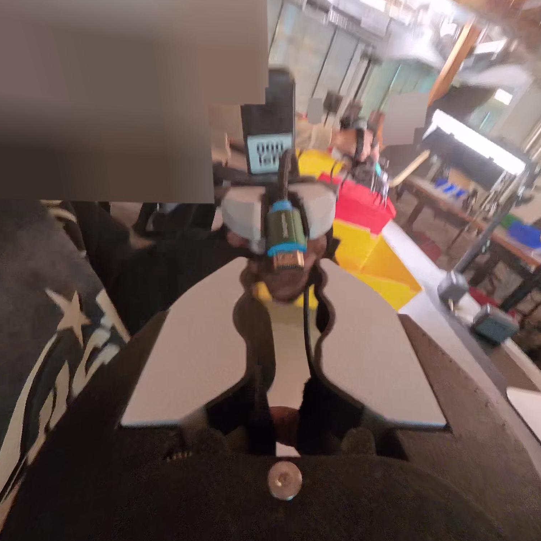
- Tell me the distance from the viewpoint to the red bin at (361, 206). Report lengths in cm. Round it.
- About 94 centimeters.
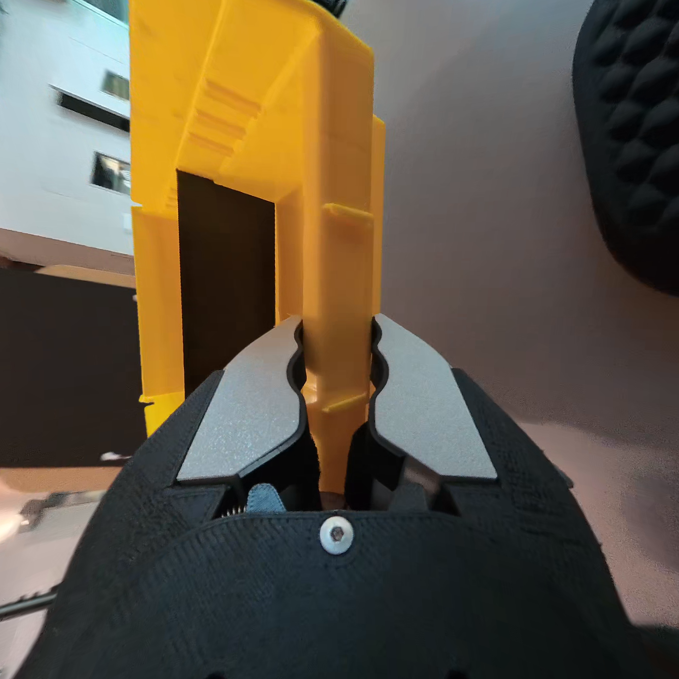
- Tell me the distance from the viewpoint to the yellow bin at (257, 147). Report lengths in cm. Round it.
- About 17 centimeters.
